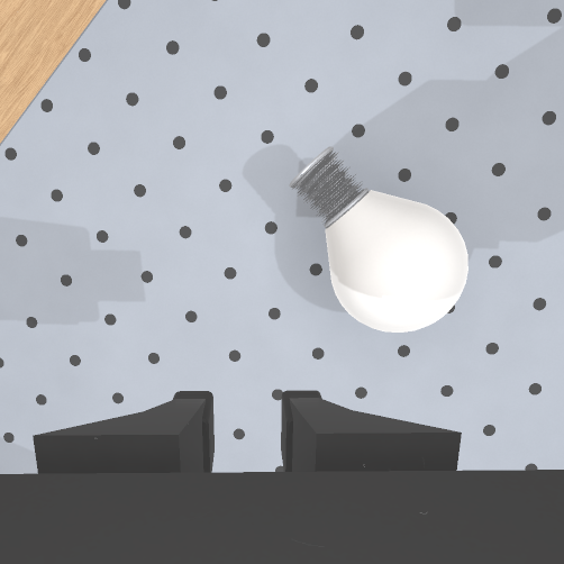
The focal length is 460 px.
Side offset from my fingertips to the bulb @ column 384, row 251?
(A) left: 55 mm (B) right: 55 mm

B

Which direction, left or right, aligns the end effector with the spot at pixel column 192, row 56?
(A) left (B) right

A

For the hand to aim right at the spot at pixel column 192, row 56, up or down according to its camera?
(A) up (B) down

A

To get the tool pointing straight at the spot at pixel column 252, row 289, which way do I go and by how much? A rough figure will do.

Right: 3 mm, up: 4 mm

How far in front of the tool tip does the bulb @ column 384, row 251 sit along the gripper's axis, ignoring sideways offset?
(A) 173 mm (B) 81 mm

B

In the hand cam, gripper up or down to aim squarely at the bulb @ column 384, row 251?
(A) up (B) down

A

The spot at pixel column 403, row 129: offset from the fingertips, in the hand frame?
(A) left: 78 mm, down: 84 mm, forward: 141 mm (B) left: 78 mm, up: 84 mm, forward: 141 mm (C) right: 78 mm, down: 84 mm, forward: 141 mm (D) right: 78 mm, up: 84 mm, forward: 141 mm

D

After going 90 mm forward, am I still short of the spot at pixel column 192, row 56?
(A) Yes (B) No

A

